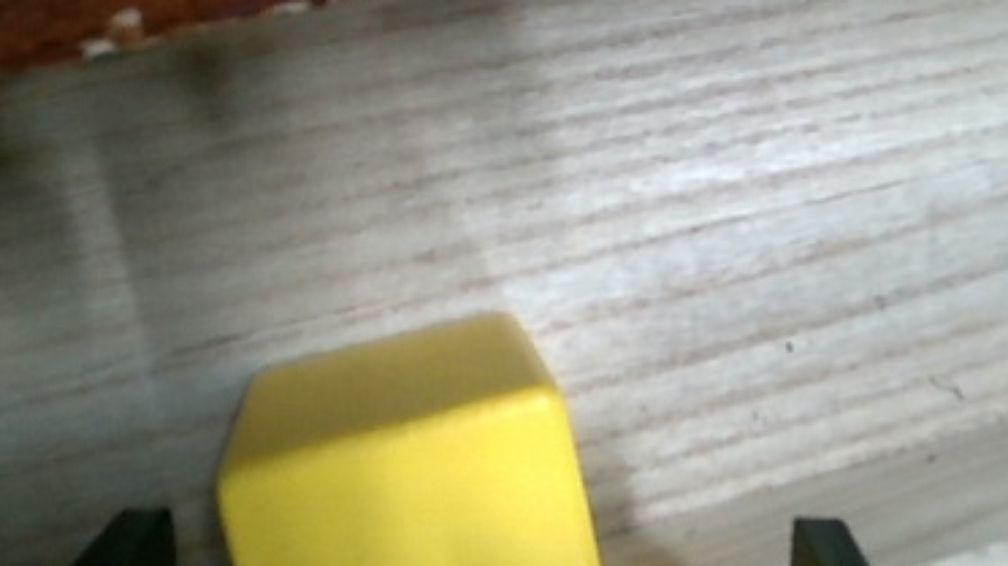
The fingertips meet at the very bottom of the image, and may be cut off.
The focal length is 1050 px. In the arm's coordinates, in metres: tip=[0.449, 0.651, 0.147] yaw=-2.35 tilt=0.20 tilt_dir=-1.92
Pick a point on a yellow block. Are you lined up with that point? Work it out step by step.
Yellow block: pixel (402, 494)
Spot straight below the gripper: (493, 542)
Error right in the picture ~ -0.013 m
Error up in the picture ~ 0.014 m
Picture right, in the arm's axes = (cos(yaw), sin(yaw)) = (cos(-2.35), sin(-2.35)) = (-0.703, -0.711)
Picture up, in the arm's axes = (-sin(yaw), cos(yaw)) = (0.711, -0.703)
Move = error right * picture right + error up * picture up = -0.013 * (-0.703, -0.711) + 0.014 * (0.711, -0.703) = (0.019, -0.001) m
Goal = tip + move = (0.449, 0.651) + (0.019, -0.001) = (0.468, 0.650) m
Distance to move = sqrt(0.019**2 + (-0.001)**2) = 0.019 m
Lined up (within 0.02 m)? 0.019 < 0.02, so yes
